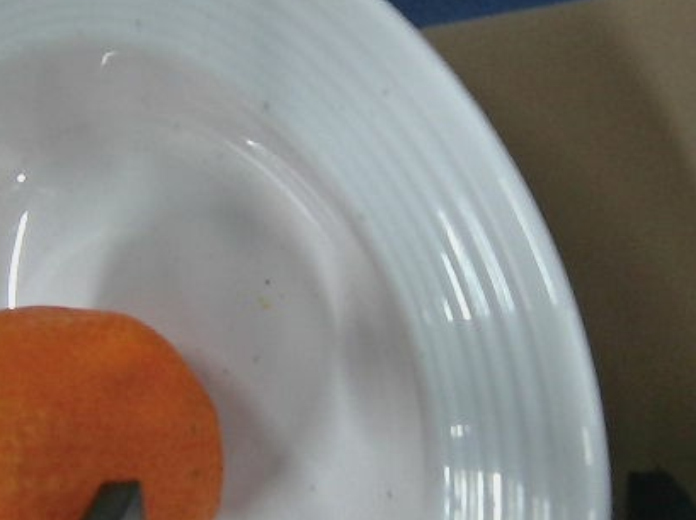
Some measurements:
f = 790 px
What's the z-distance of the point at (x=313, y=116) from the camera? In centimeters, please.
13.6 cm.
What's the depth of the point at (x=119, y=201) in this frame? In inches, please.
7.3 in.
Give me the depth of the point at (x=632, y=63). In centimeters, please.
13.8 cm.
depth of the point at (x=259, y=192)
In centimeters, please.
16.3 cm.
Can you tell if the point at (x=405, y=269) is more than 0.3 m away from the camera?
Nope.
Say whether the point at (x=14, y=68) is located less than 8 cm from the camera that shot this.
Nope.
